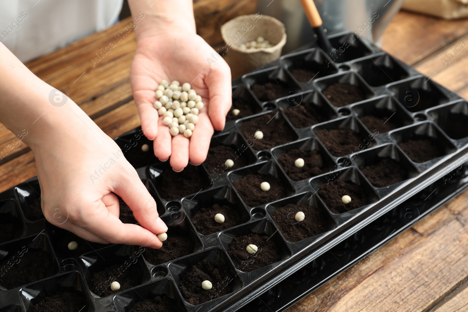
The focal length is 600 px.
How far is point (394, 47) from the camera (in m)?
0.612
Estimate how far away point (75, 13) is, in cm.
56.3
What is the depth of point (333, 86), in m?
0.535
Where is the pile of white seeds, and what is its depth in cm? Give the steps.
Pixel: (178, 106)
Edges: (166, 80), (190, 136)
Apparent size = √((190 − 166)² + (136 − 80)²) = 61 px
Real size ≈ 5.0 cm
Depth = focal length × real size / apparent size = 600 × 5.0 / 61 = 49.2 cm
